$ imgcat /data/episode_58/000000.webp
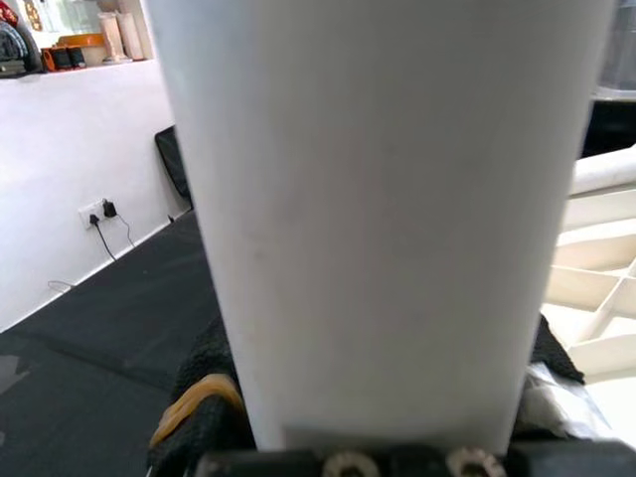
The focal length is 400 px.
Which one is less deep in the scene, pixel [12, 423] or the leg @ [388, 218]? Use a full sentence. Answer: Weighing pixel [12, 423] against the leg @ [388, 218] for camera distance, the nearer is the leg @ [388, 218].
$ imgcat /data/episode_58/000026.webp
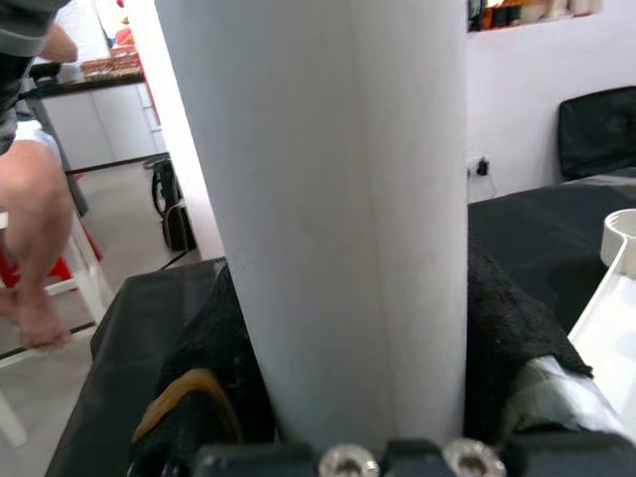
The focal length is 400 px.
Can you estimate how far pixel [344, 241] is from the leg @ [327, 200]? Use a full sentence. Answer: The real-world distance between the leg @ [327, 200] and pixel [344, 241] is approximately 0.7 cm.
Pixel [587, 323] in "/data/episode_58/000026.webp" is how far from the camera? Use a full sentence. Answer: The distance between the lens and pixel [587, 323] in "/data/episode_58/000026.webp" is 28.1 cm.
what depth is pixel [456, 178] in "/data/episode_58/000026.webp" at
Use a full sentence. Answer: From the look of it, pixel [456, 178] in "/data/episode_58/000026.webp" is 6.3 cm from the camera.
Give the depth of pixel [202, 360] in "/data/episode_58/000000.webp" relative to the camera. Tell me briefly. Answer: From the lens, pixel [202, 360] in "/data/episode_58/000000.webp" is about 7.0 cm away.
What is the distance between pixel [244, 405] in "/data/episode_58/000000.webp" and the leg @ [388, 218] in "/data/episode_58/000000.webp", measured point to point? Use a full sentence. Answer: Measured point to point, pixel [244, 405] in "/data/episode_58/000000.webp" and the leg @ [388, 218] in "/data/episode_58/000000.webp" are 4.2 cm apart.
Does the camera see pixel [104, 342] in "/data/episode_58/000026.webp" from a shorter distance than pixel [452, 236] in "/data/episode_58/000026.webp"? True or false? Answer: false
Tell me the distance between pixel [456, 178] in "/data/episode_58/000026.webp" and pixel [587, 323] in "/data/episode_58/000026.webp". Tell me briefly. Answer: Straight-line distance, pixel [456, 178] in "/data/episode_58/000026.webp" to pixel [587, 323] in "/data/episode_58/000026.webp": 28.4 cm.
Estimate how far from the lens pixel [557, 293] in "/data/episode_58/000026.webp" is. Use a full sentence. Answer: Seen from the camera, pixel [557, 293] in "/data/episode_58/000026.webp" lies at a depth of 35.4 cm.
